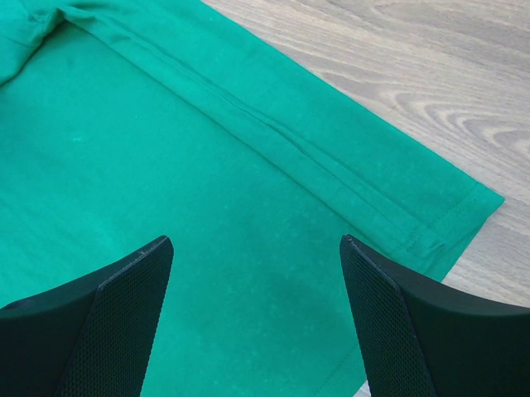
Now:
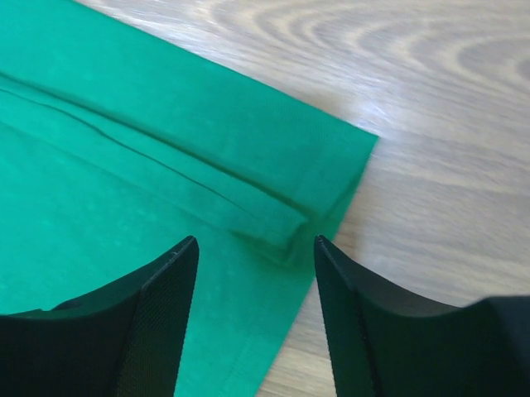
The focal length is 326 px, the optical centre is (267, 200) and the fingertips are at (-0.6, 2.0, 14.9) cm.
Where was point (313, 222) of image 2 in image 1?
[441, 249]
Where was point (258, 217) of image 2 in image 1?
[405, 233]
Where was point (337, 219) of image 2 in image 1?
[458, 252]
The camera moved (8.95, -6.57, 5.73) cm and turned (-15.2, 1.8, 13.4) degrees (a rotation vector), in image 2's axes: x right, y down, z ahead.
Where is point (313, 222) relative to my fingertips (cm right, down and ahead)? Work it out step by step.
Same point in image 1: (441, 249)
Lens distortion: small
With the camera's turn undone = (441, 249) rotated by (15.2, -1.8, -13.4) degrees = (427, 122)
Disparity in x = 427 - 313 = 114 px
Pixels from centre = 427 - 267 = 160 px
Depth = (focal length * move right - pixels from centre * move ahead) / disparity = (326 * 8.95 - 160 * 5.73) / 114 = (2917.7 - 916.8) / 114 = 2000.9 / 114 = 17.6 cm
Right of the camera = (x - centre x) * depth / focal length = (313 - 267) * 17.6 / 326 = 2.5 cm
Down from the camera = (y - centre y) * depth / focal length = (222 - 200) * 17.6 / 326 = 1.2 cm
Offset = (right, down, depth) - fingertips = (2.5, 1.2, 17.6) - (-0.6, 2.0, 14.9) = (3.1, -0.8, 2.7) cm
If I closed now, would that point be between the fingertips? no
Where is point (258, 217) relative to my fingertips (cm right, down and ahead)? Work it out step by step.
Same point in image 1: (405, 233)
Lens distortion: small
With the camera's turn undone = (405, 233) rotated by (15.2, -1.8, -13.4) degrees = (390, 115)
Disparity in x = 390 - 258 = 132 px
Pixels from centre = 390 - 267 = 123 px
Depth = (focal length * move right - pixels from centre * move ahead) / disparity = (326 * 8.95 - 123 * 5.73) / 132 = (2917.7 - 704.79) / 132 = 2212.91 / 132 = 16.8 cm
Right of the camera = (x - centre x) * depth / focal length = (258 - 267) * 16.8 / 326 = -0.5 cm
Down from the camera = (y - centre y) * depth / focal length = (217 - 200) * 16.8 / 326 = 0.9 cm
Offset = (right, down, depth) - fingertips = (-0.5, 0.9, 16.8) - (-0.6, 2.0, 14.9) = (0.1, -1.1, 1.9) cm
If I closed now, would that point be between the fingertips? no
